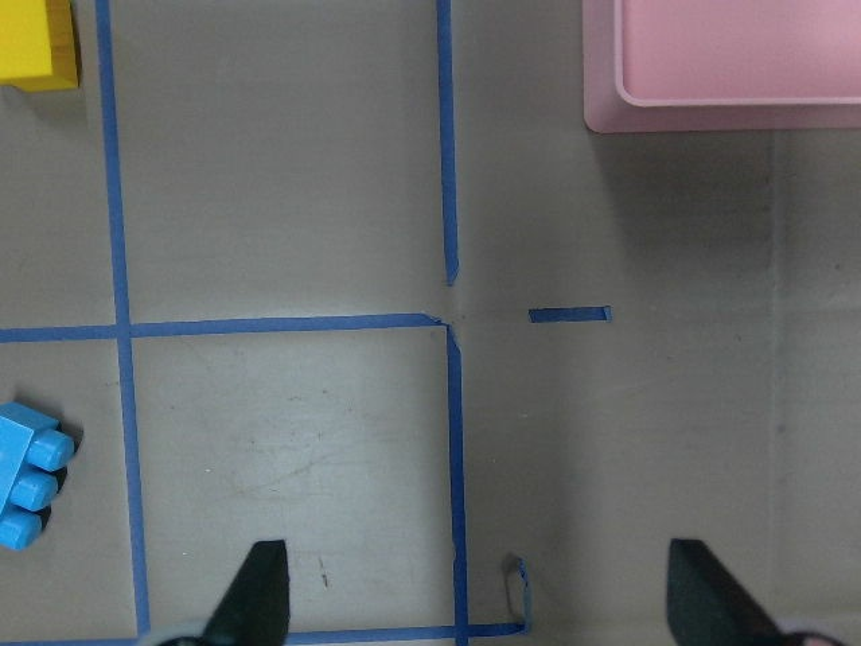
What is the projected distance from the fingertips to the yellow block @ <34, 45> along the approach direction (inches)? 10.6 in
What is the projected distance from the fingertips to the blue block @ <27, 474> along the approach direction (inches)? 10.5 in
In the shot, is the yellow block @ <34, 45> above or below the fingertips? above
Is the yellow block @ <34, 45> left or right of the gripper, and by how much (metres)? 0.277 m left
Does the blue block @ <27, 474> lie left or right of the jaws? left
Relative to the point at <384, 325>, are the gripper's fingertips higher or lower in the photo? lower
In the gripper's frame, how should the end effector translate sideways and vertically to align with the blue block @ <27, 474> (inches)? 11.8 in left, 3.1 in down
